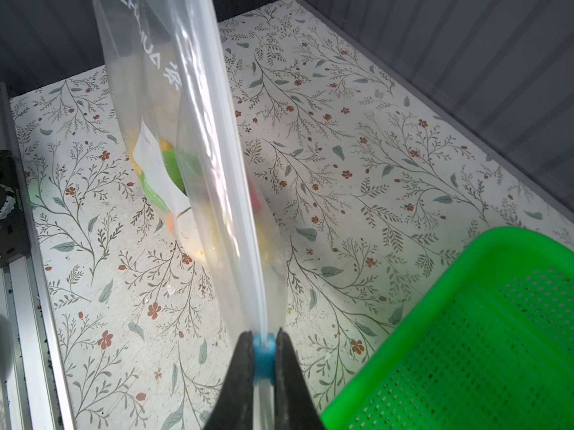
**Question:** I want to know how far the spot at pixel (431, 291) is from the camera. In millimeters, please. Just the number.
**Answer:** 252

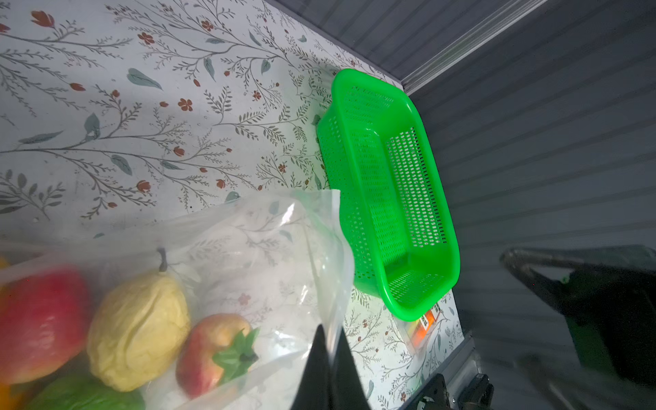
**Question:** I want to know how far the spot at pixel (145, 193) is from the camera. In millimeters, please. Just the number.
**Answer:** 240

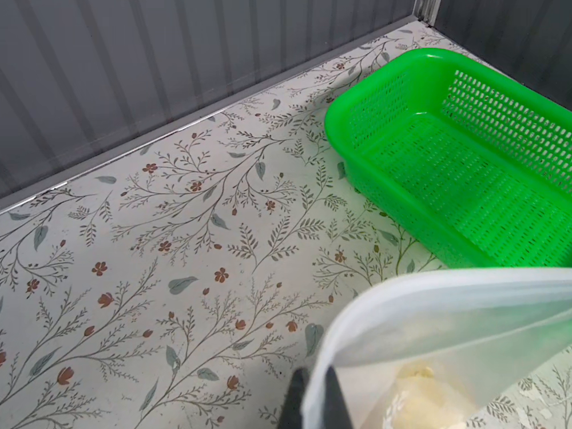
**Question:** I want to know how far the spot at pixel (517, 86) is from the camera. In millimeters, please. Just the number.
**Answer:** 492

